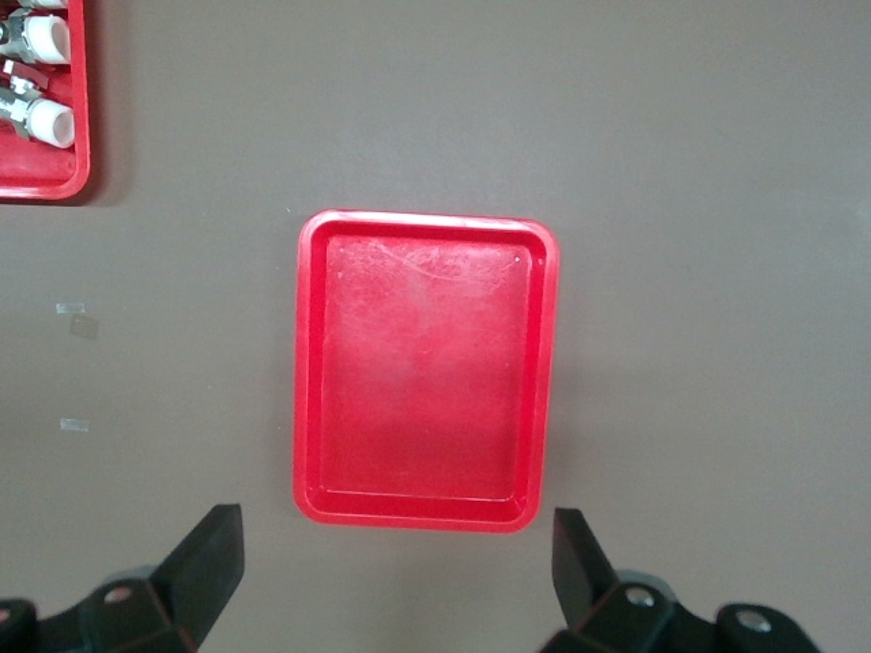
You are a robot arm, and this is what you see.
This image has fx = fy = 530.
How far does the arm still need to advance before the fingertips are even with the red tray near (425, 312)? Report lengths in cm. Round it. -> 41 centimetres
